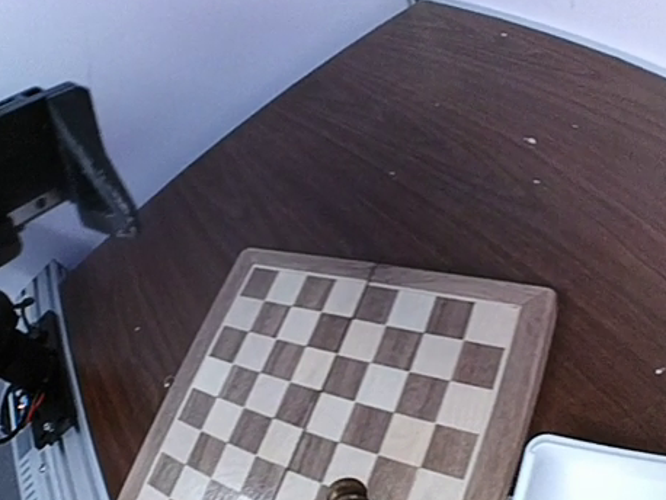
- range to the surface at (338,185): 20.1 inches
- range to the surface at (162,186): 27.8 inches
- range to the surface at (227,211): 22.0 inches
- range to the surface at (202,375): 15.6 inches
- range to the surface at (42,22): 19.6 inches
